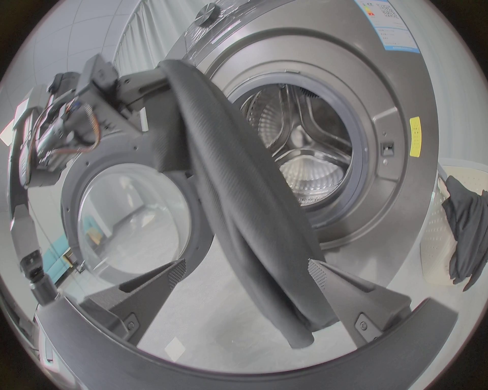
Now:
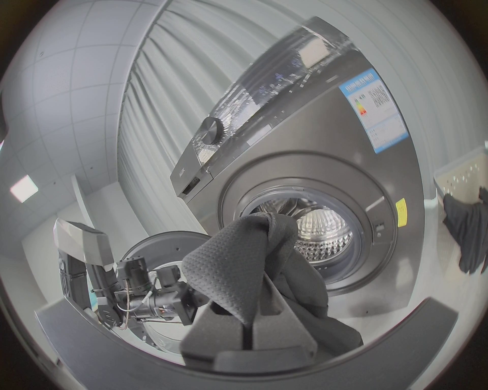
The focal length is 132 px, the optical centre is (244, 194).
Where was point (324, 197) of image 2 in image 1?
[324, 87]
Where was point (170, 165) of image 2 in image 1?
hidden
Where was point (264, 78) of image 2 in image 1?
out of view
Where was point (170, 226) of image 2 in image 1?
hidden
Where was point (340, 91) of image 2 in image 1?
out of view
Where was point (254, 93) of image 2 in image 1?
out of view
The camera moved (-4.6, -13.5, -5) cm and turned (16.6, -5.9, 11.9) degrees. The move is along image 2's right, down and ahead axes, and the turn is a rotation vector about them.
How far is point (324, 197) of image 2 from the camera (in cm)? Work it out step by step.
Match in image 1: (324, 87)
Lens distortion: too large to triangulate
Estimated depth ≈ 21.5 cm
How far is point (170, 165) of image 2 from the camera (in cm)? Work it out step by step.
Match in image 1: hidden, so can't triangulate
Estimated depth ≈ 126.9 cm
